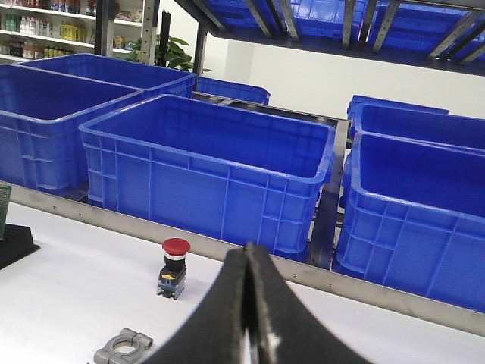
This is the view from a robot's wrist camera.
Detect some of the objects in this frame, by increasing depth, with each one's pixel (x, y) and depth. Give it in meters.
black cylinder with red top: [176, 249]; 0.503 m
blue plastic bin: [414, 221]; 0.526 m
black base: [17, 243]; 0.557 m
blue plastic bin: [226, 173]; 0.587 m
blue plastic bin: [461, 132]; 1.014 m
blue plastic bin: [42, 112]; 1.029 m
blue plastic bin: [154, 80]; 1.231 m
blue plastic bin: [223, 89]; 2.206 m

